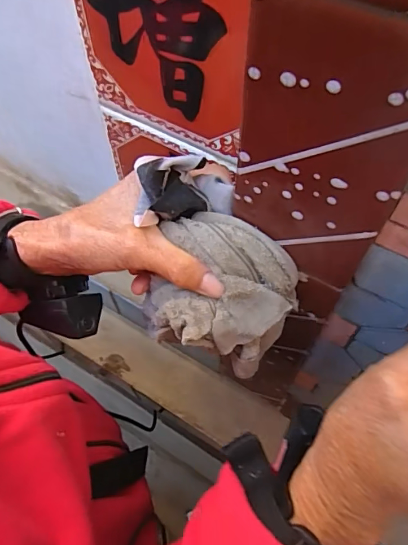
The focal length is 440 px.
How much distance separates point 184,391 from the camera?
53.7 cm

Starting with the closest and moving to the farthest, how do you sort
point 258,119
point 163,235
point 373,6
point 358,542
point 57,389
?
point 373,6, point 258,119, point 358,542, point 163,235, point 57,389

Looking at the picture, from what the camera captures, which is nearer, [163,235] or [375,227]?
[375,227]

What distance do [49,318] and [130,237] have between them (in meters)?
0.109

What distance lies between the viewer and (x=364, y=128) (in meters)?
0.160

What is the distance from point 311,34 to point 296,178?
6.7cm

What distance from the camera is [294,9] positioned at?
14.0 centimetres

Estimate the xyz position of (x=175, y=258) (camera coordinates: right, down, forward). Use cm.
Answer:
(-1.6, -0.8, 25.1)

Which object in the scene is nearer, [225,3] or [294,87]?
[294,87]

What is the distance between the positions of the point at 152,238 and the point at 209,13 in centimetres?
12.4

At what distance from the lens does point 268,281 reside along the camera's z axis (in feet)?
0.817

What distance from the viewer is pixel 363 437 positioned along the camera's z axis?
0.186m

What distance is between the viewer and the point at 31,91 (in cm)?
40.3

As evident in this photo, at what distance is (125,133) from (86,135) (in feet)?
0.257

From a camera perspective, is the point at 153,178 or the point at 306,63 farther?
the point at 153,178

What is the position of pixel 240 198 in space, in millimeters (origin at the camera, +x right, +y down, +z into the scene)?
(19, -39, 235)

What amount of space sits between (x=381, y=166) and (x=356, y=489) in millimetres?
136

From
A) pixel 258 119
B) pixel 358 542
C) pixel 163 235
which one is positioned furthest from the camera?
pixel 163 235

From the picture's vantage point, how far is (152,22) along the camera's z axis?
257 millimetres

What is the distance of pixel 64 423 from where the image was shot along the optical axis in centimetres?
30.0

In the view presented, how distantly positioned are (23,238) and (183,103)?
5.41 inches

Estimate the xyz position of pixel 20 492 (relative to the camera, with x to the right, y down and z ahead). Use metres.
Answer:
(-0.101, 0.121, 0.244)

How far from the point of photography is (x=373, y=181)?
17.7cm
